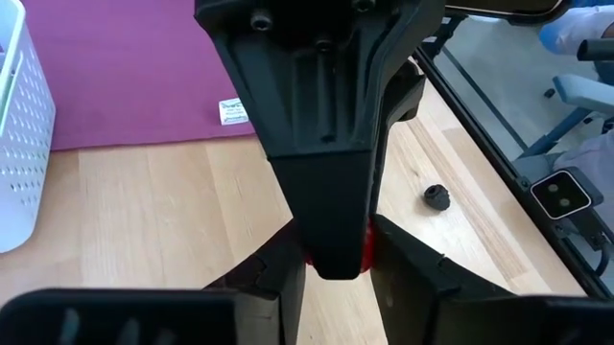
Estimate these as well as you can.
Judging from the image, how far is the spot at pixel [160, 228] from the spot at pixel [473, 142]? Give it in inches. Format: JSON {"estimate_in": 14.5}
How far away does the spot at pixel [129, 214] sit from the point where this was shot? Give it in inches. Format: JSON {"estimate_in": 8.7}
camera to the spot at pixel [366, 310] distance pls
Give it in inches. Format: JSON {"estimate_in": 9.2}
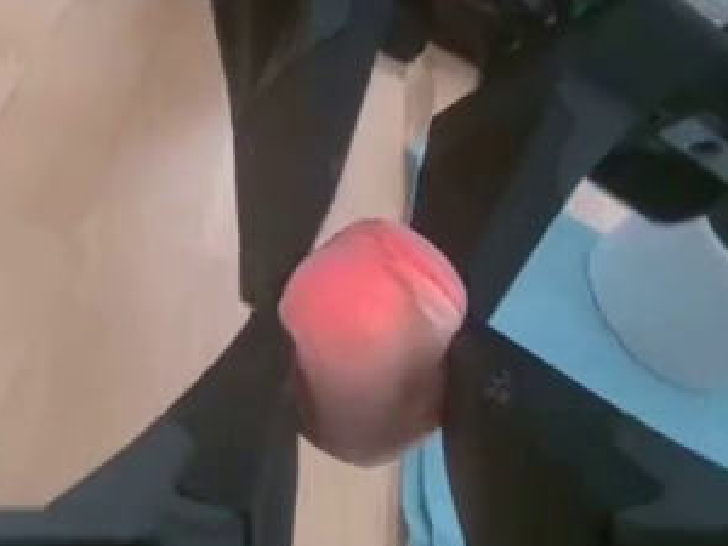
Judging from the image, how far is the spot at pixel [183, 491] from the spot at pixel [302, 231]? Give it in inches. Format: JSON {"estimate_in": 3.1}
How far away does the spot at pixel [183, 491] sit from the point where this was shot? Give it in inches. Format: JSON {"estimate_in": 2.4}
camera to the spot at pixel [88, 226] distance pls
Give it in inches. Format: JSON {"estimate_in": 11.7}
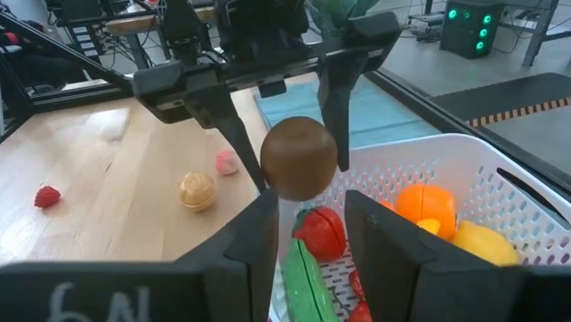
Judging from the image, how far is the spot at pixel [233, 24] from the spot at pixel [454, 98]? Give it in inches. Format: JSON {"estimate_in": 97.9}
How far away does the spot at pixel [233, 24] sit from the point where this was shot? Give it in inches. Format: JSON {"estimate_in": 7.6}
camera to the spot at pixel [373, 180] distance pls
Give it in inches. Format: JSON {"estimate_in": 10.7}
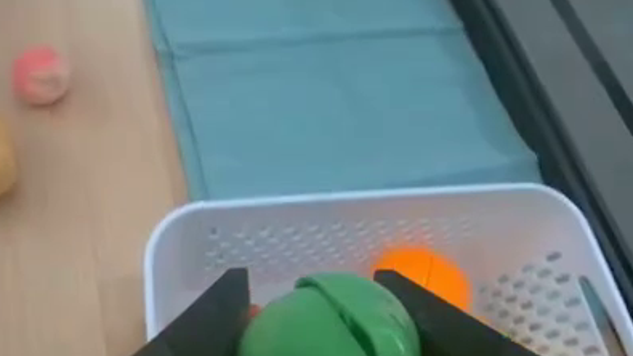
Judging from the image, how far is the spot at pixel [627, 164] from the spot at pixel [539, 244]? Give it in inches. Format: JSON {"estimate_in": 61.0}
How far away does the spot at pixel [627, 164] sit from the point where this was shot? Give it in inches. Format: JSON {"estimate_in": 63.0}
camera to the spot at pixel [471, 254] distance pls
Give it in inches. Format: JSON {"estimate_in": 11.1}
